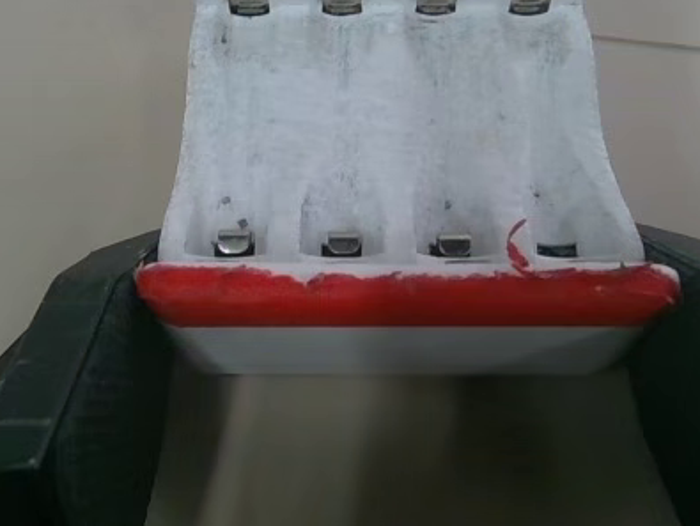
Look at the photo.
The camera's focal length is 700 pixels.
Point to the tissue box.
The camera can't see the tissue box from here.
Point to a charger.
(394,124)
